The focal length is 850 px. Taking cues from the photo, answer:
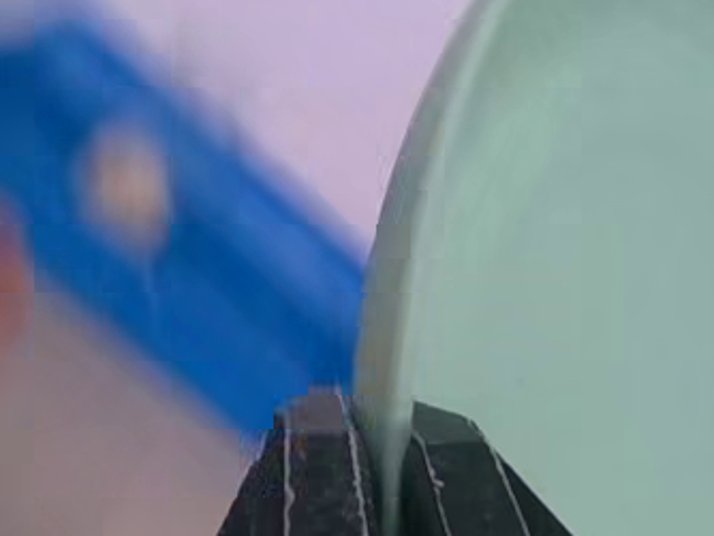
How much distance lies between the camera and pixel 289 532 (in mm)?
66

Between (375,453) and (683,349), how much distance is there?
3.56 inches

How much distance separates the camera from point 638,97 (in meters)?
0.148

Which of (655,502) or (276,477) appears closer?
(276,477)

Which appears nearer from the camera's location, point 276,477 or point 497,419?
point 276,477

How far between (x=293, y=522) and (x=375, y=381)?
2.1 cm

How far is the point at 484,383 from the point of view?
0.386 ft

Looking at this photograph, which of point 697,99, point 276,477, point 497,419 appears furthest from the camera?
point 697,99

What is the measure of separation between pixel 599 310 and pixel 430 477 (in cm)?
7.1

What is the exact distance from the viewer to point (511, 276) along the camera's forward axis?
0.125 meters

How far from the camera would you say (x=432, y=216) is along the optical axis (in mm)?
84

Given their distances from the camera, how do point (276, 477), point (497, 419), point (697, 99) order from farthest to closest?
point (697, 99) → point (497, 419) → point (276, 477)

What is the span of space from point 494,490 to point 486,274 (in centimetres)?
5.2

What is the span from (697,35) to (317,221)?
493 mm

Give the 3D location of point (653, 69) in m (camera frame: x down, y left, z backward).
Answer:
(-0.033, -0.050, -0.150)

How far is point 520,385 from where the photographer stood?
0.402 ft

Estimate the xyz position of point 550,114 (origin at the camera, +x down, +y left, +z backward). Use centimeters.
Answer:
(-2.3, -2.9, -13.3)

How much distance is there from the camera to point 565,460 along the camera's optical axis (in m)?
0.127

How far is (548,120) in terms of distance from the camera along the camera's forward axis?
13.3 cm

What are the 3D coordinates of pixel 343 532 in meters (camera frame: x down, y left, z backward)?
(0.021, 0.001, -0.066)

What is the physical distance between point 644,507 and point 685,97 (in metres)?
0.073

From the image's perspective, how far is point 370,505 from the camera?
2.77 inches

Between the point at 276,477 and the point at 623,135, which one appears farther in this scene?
the point at 623,135
